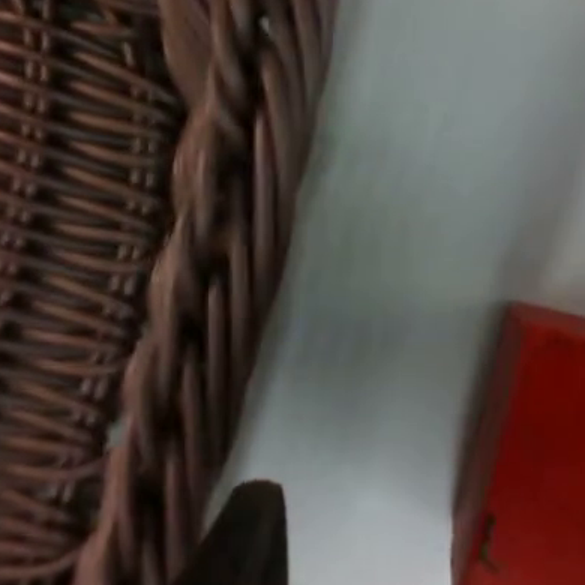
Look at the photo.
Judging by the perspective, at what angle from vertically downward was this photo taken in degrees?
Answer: 10 deg
